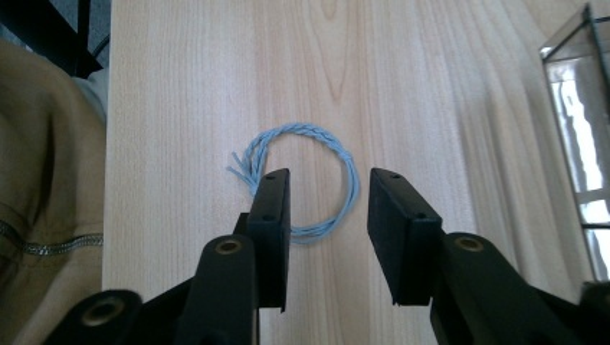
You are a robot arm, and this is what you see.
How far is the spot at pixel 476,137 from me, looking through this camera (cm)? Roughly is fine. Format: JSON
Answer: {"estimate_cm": 16}
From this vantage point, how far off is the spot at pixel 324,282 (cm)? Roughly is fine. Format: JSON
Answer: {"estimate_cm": 15}
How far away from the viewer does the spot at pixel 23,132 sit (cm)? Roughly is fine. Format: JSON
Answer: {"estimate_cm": 19}
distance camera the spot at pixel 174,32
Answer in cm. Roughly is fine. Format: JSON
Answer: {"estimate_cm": 18}
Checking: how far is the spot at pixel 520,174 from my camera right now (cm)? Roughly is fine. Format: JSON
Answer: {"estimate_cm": 15}
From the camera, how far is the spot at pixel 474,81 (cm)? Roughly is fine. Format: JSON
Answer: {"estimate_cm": 16}
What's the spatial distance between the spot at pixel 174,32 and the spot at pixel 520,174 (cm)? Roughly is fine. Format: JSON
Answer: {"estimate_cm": 20}
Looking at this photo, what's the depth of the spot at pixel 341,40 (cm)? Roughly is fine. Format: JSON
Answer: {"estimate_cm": 17}
